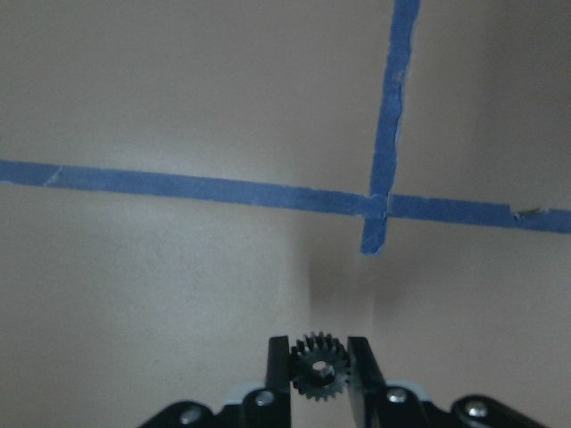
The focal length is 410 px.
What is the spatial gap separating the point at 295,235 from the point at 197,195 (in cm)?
4.6

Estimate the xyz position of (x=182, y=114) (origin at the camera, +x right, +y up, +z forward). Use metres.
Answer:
(-0.044, 0.041, 0.173)

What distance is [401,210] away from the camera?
0.581 ft

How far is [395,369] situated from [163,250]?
12.0 centimetres

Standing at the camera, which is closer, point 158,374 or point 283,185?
point 283,185

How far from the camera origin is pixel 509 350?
0.619ft

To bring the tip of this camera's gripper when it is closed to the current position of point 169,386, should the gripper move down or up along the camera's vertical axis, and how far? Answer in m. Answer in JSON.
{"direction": "down", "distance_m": 0.025}

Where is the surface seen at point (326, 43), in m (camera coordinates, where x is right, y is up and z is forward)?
(0.015, 0.068, 0.165)

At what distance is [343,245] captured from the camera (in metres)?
0.182

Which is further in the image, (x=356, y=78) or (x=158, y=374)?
(x=158, y=374)

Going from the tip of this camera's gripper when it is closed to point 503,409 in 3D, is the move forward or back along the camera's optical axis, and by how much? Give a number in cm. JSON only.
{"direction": "back", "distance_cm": 5.6}

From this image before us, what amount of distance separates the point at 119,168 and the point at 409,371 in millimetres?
160

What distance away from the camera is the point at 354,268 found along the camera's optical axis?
184 millimetres

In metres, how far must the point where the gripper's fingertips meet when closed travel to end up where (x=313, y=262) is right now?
0.043

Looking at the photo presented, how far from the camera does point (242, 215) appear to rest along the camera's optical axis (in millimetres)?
181

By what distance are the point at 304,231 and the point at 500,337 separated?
0.101 meters

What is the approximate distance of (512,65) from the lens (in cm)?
16.4

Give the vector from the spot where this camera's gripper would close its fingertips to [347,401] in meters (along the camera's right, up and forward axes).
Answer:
(0.017, -0.032, 0.037)

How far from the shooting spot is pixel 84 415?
20.5cm

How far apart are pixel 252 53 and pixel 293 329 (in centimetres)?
12.1

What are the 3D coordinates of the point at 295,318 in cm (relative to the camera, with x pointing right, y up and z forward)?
(0.4, -4.8, 18.9)

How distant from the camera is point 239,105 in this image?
17.1 centimetres

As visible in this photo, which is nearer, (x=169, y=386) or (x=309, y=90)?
(x=309, y=90)

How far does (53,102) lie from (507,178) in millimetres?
193

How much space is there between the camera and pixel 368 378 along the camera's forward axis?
12.6cm
